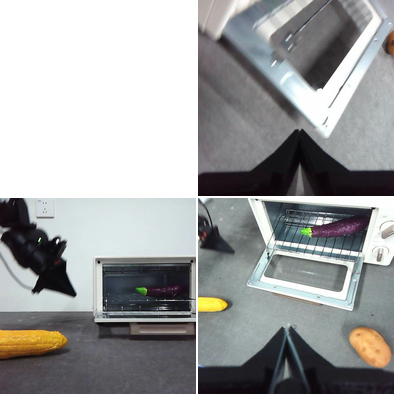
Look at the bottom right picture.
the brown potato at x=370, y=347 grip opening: 6.3cm
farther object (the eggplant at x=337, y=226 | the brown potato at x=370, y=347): the eggplant
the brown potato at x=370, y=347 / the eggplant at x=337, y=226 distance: 29.5cm
